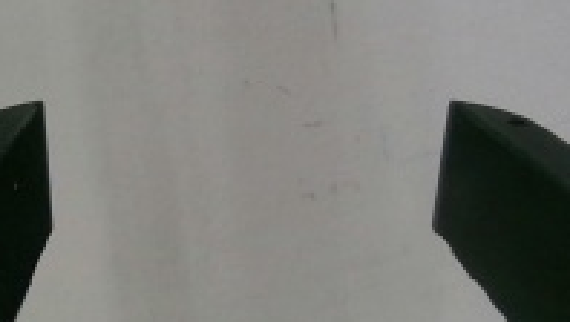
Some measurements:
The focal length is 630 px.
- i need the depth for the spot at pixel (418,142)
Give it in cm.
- 26.0 centimeters
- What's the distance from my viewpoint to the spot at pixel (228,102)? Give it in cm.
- 23.1 centimeters
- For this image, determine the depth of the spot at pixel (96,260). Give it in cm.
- 22.3 centimeters
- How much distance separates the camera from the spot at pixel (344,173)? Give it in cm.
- 25.1 centimeters
